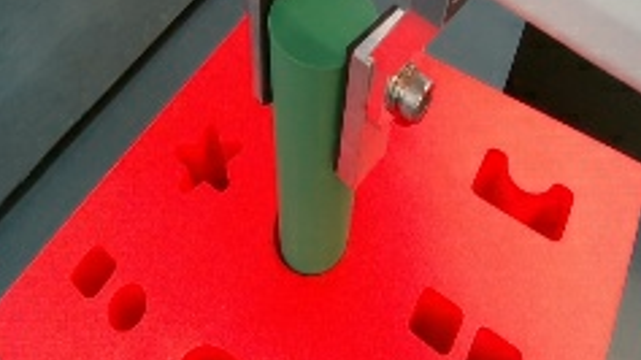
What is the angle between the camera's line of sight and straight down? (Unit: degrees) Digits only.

38

